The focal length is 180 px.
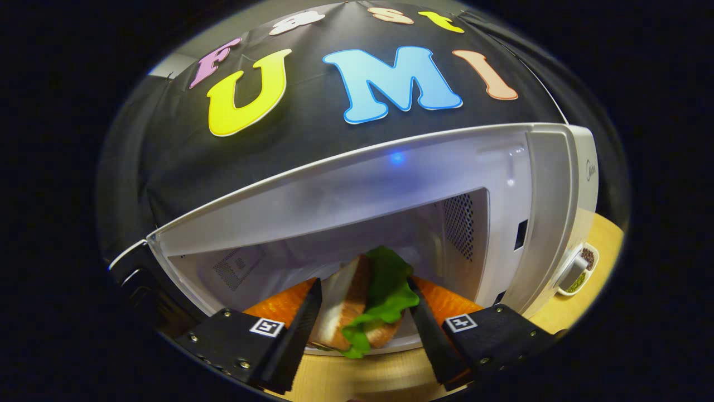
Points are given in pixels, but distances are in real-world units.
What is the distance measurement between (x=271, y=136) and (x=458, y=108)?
1.615 ft

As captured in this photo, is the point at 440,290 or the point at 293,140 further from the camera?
the point at 293,140

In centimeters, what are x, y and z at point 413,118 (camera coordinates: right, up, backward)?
(12.8, 23.5, -37.0)

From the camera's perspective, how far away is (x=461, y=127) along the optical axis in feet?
1.220

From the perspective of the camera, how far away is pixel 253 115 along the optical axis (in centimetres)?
34.8

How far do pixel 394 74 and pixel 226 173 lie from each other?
54.2 cm

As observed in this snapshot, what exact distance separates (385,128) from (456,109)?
0.705 feet

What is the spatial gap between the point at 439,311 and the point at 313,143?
16.06 inches

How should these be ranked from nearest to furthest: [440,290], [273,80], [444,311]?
[444,311] → [440,290] → [273,80]

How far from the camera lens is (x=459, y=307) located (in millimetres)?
75

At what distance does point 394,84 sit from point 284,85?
0.283m

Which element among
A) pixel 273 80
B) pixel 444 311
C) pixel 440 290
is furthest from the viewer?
pixel 273 80

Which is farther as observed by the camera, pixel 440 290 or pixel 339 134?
pixel 339 134

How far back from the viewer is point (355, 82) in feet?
1.152

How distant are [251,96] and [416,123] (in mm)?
456

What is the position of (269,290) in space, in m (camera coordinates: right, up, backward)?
(-0.152, -0.160, -0.238)

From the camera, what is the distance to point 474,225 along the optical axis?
99 millimetres

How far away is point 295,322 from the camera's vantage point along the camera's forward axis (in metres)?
0.069

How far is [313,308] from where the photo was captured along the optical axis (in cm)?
10.0

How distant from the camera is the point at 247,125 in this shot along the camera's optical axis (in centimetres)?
34.6

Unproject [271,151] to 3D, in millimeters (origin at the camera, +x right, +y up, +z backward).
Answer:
(-215, 147, -377)

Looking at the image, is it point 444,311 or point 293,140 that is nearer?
point 444,311

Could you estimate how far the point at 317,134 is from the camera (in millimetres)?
375
